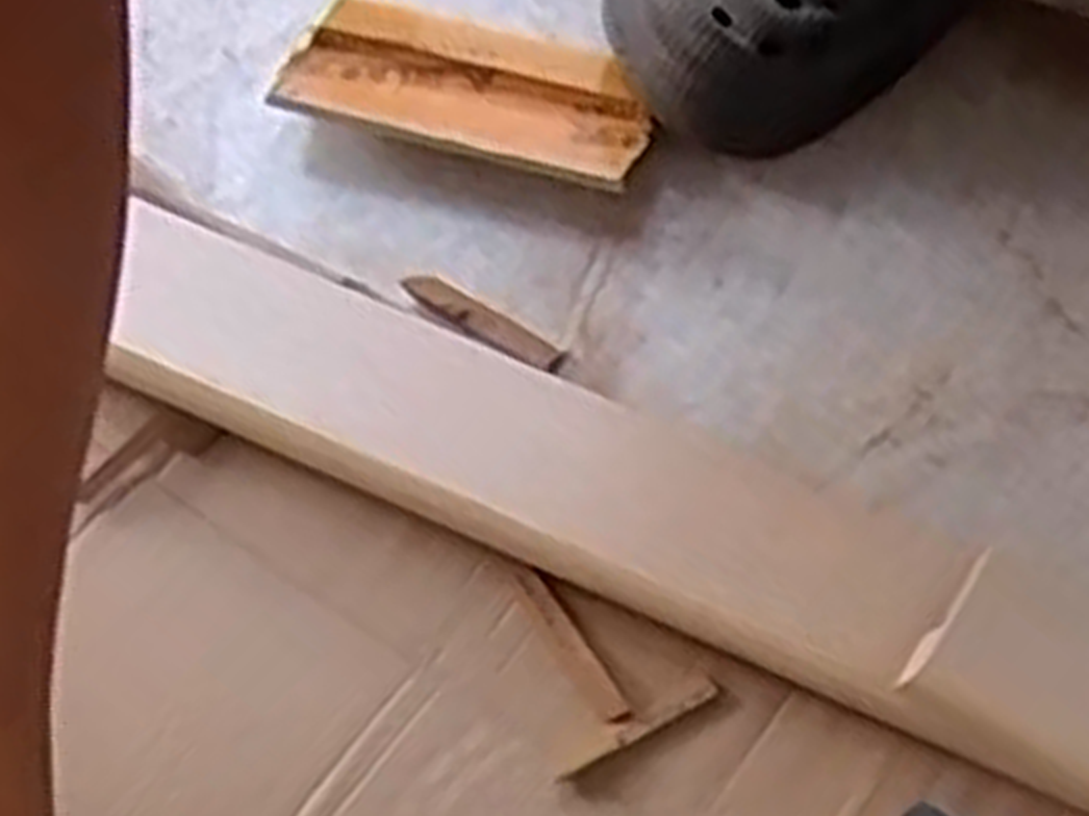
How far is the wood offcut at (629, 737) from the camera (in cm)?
56.6
